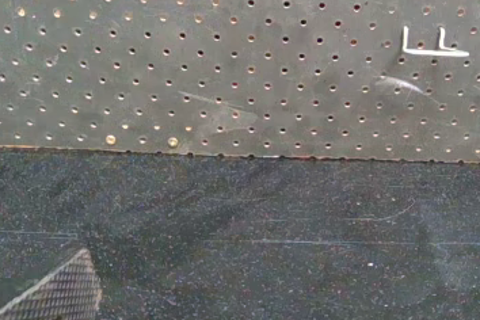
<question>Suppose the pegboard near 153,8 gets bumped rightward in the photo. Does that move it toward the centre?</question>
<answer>yes</answer>
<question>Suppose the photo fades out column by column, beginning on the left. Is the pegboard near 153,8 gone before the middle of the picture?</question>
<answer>yes</answer>
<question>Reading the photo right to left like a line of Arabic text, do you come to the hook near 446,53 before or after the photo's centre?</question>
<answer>before</answer>
